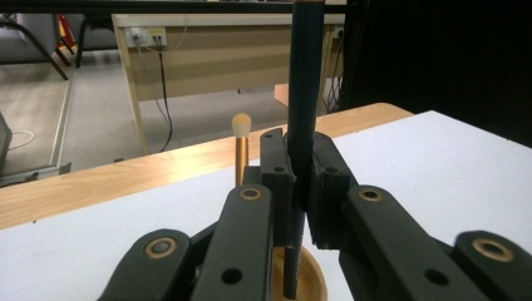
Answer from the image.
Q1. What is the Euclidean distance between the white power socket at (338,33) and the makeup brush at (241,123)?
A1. About 174.4 cm apart.

